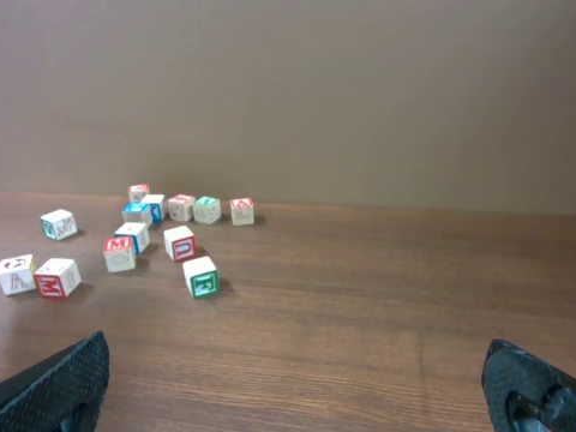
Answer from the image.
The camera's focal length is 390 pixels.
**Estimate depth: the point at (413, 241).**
Maybe 51.9 cm.

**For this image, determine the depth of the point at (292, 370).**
Close to 32.8 cm.

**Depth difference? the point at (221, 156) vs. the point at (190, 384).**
It's 31.0 cm deeper.

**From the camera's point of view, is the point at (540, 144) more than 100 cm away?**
Nope

